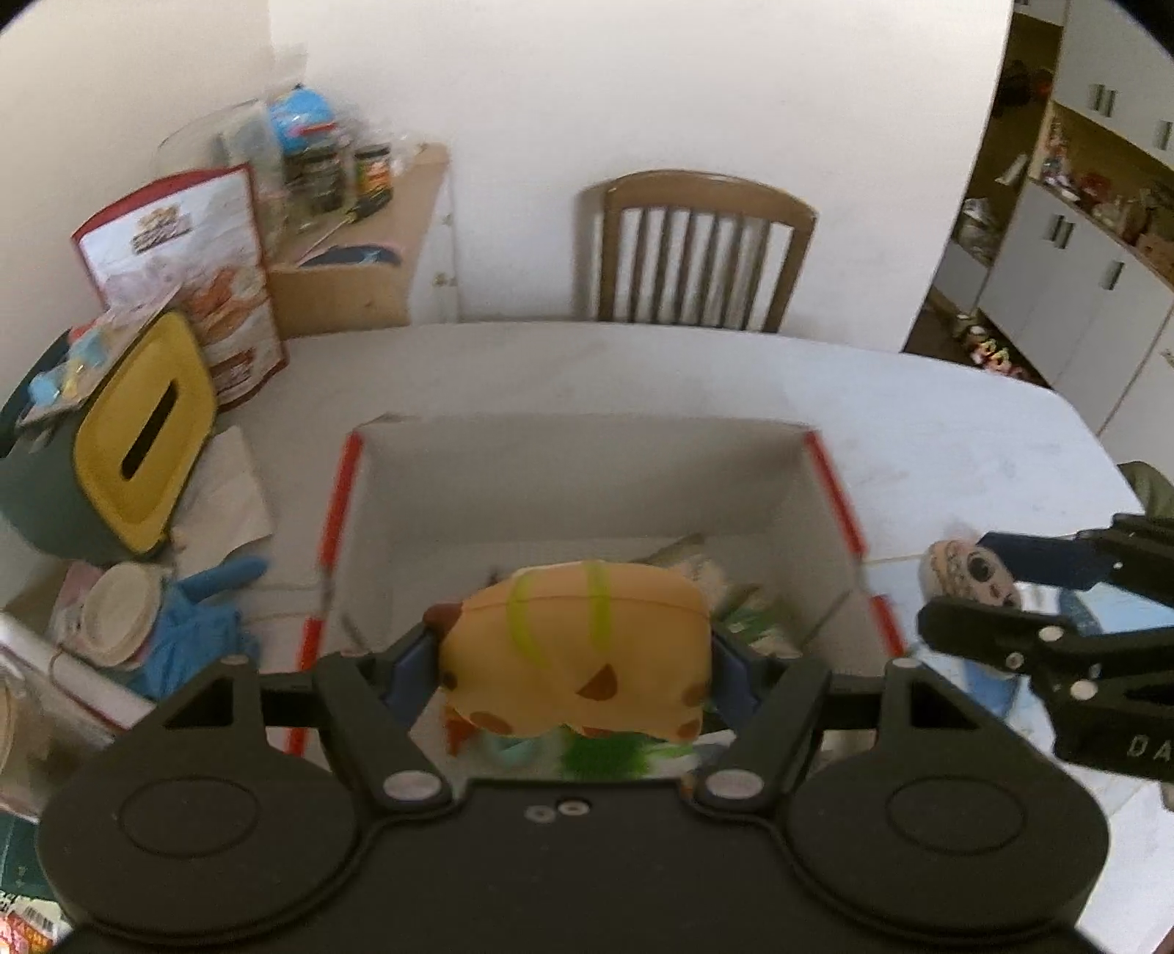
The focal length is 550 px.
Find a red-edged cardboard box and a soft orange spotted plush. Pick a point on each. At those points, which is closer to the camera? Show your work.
Red-edged cardboard box: at (830, 470), depth ~ 29.8 cm
Soft orange spotted plush: at (577, 650), depth ~ 12.1 cm
Depths: 12.1 < 29.8
Closer to the camera: soft orange spotted plush
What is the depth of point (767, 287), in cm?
111.4
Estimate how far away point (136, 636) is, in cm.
26.8
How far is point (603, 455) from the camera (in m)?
0.33
